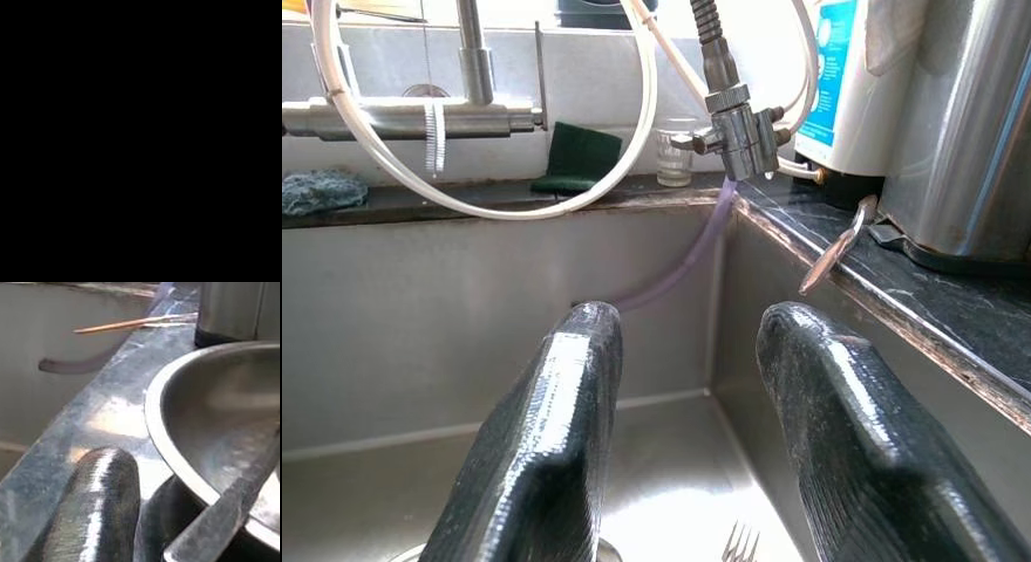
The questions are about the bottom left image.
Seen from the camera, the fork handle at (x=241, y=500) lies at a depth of 5 inches.
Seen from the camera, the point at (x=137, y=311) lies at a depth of 22 inches.
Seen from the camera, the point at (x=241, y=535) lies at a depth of 5 inches.
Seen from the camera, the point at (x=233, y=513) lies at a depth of 4 inches.
